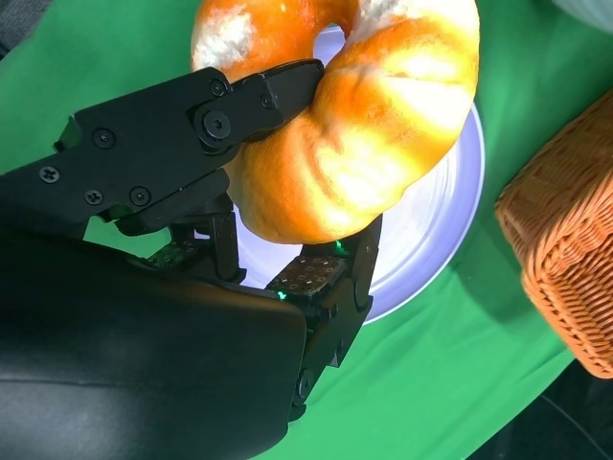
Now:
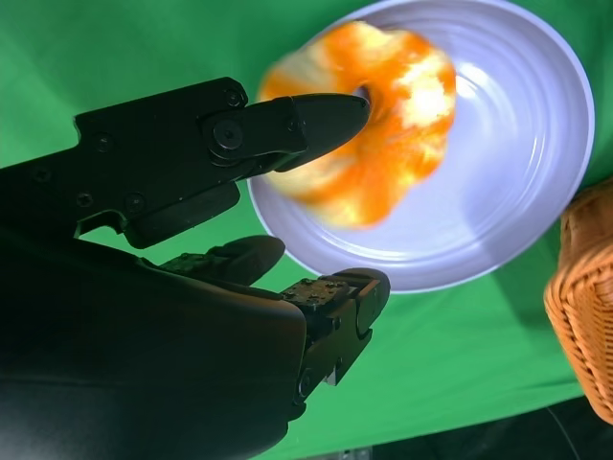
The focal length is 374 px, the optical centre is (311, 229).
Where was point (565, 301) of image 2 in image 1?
[540, 281]
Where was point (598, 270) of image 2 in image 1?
[556, 246]
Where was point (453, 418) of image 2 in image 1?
[473, 439]
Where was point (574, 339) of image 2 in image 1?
[556, 313]
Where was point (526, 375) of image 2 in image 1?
[518, 366]
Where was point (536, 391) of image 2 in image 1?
[531, 378]
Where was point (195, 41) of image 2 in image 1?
hidden
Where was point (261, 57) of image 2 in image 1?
hidden
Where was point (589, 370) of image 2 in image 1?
[575, 336]
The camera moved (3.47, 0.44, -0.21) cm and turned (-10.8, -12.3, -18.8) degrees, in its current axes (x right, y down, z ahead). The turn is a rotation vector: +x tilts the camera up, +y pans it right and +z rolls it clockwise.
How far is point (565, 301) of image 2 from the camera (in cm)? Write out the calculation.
Match in image 1: (540, 281)
Lens distortion: small
Without the rotation = (540, 281) rotated by (10.8, 12.3, 18.8) degrees = (635, 309)
Parallax in x = 635 - 565 = 70 px
Pixels from centre = 635 - 311 = 324 px
Depth = (focal length × move right - pixels from centre × move ahead) / parallax = (374 × 3.47 - 324 × (-0.21)) / 70 = (1297.78 - (-68.04)) / 70 = 1365.82 / 70 = 19.5 cm
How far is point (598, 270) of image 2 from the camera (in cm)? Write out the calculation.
Match in image 1: (556, 246)
Lens distortion: small
Without the rotation = (556, 246) rotated by (10.8, 12.3, 18.8) degrees = (675, 280)
Parallax in x = 675 - 598 = 77 px
Pixels from centre = 675 - 311 = 364 px
Depth = (focal length × move right - pixels from centre × move ahead) / parallax = (374 × 3.47 - 364 × (-0.21)) / 77 = (1297.78 - (-76.44)) / 77 = 1374.22 / 77 = 17.8 cm
